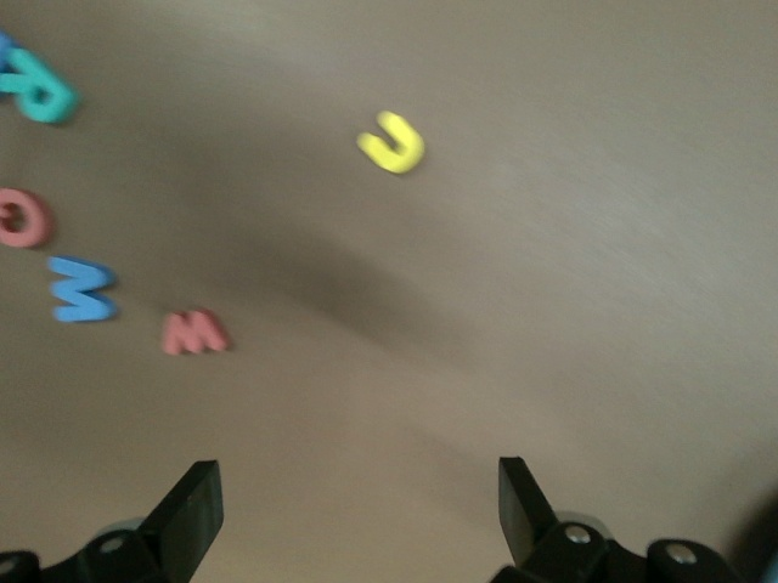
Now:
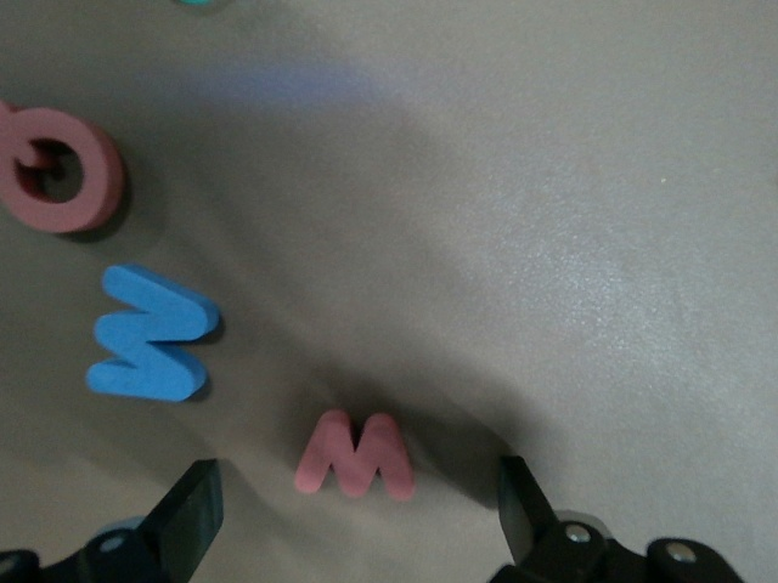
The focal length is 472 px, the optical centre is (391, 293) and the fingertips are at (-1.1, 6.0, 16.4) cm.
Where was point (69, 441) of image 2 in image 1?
[49, 352]
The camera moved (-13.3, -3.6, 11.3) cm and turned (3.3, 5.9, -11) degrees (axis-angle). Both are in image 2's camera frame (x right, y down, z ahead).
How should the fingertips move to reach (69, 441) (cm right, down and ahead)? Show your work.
In image 1: (49, 352)
Lens distortion: small
Corrected for the turn = (49, 352) rotated by (-3.3, -5.9, 11) degrees = (-42, 308)
Shift in y = 308 - 441 = -133 px
Pixels from centre = 308 - 293 = 15 px
Depth = (focal length * move down - pixels from centre * move ahead) / shift = (472 * (-3.6) - 15 * 11.3) / (-133) = (-1699.2 - 169.5) / (-133) = -1868.7 / (-133) = 14.1 cm
Right of the camera = (x - centre x) * depth / focal length = (69 - 391) * 14.1 / 472 = -9.6 cm
Down from the camera = (y - centre y) * depth / focal length = (441 - 293) * 14.1 / 472 = 4.4 cm
Offset = (right, down, depth) - fingertips = (-9.6, 4.4, 14.1) - (-1.1, 6.0, 16.4) = (-8.5, -1.6, -2.3) cm
If I closed now, would that point be between the fingertips? no
